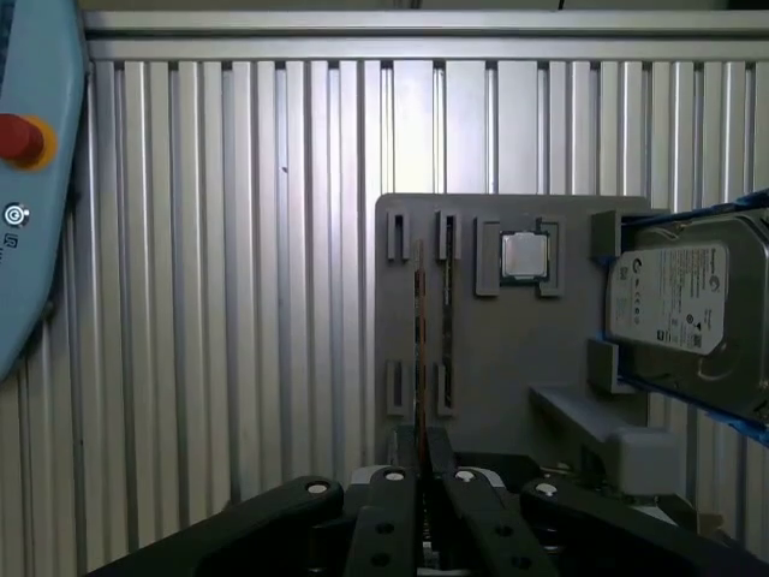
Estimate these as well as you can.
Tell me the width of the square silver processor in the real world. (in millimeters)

32

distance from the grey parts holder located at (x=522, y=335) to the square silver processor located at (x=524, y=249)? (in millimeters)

64

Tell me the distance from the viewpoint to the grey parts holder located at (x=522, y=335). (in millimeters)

349

